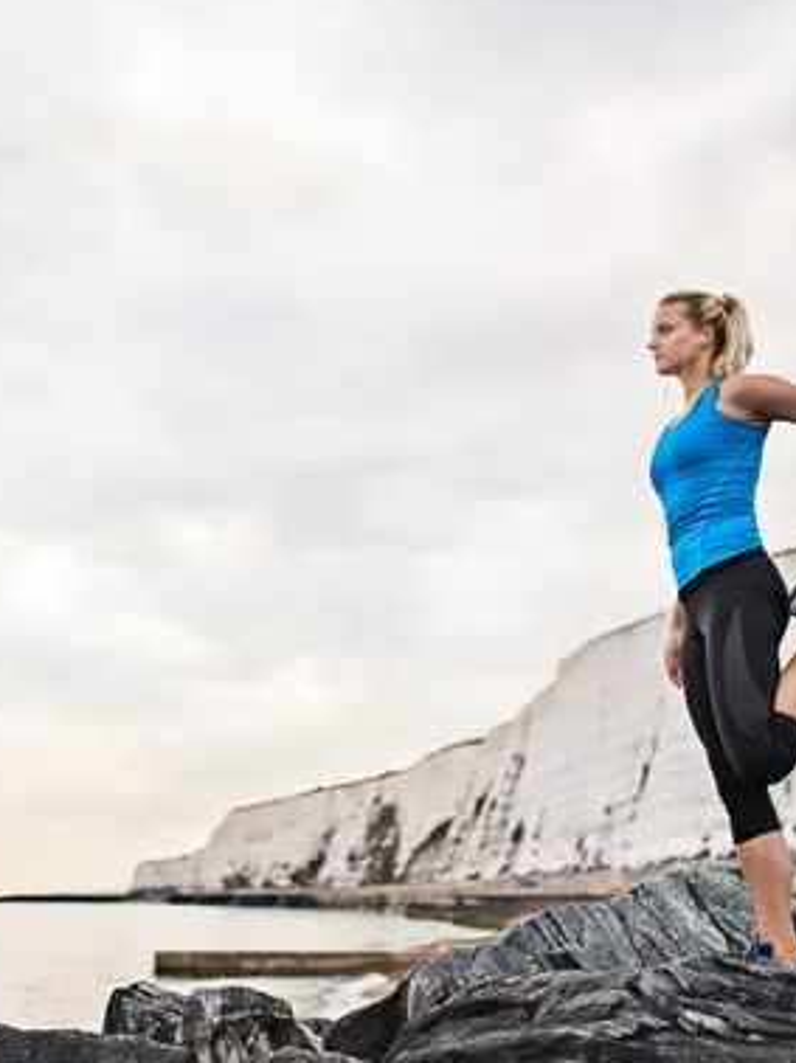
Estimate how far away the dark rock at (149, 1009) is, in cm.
579.3
